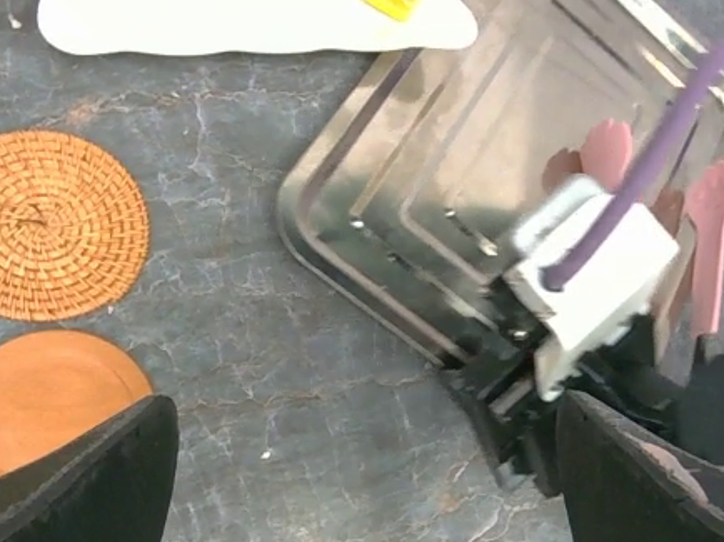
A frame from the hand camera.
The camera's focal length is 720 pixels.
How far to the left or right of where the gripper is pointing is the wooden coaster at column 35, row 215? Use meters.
0.160 m left

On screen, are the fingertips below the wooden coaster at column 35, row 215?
yes

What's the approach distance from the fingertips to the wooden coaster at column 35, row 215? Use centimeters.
18.1 cm

